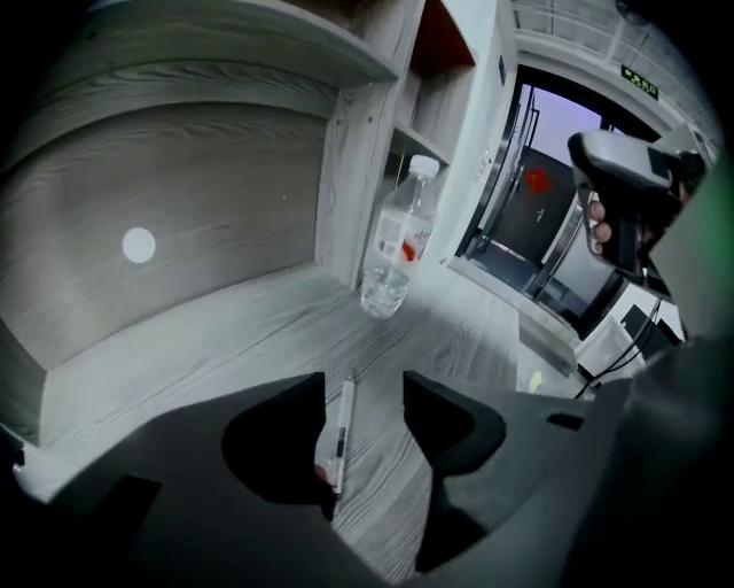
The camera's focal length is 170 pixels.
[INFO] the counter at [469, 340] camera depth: 27.0 cm.
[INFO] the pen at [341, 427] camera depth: 14.6 cm.
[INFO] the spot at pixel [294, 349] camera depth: 20.5 cm.
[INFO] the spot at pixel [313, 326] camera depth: 24.0 cm.
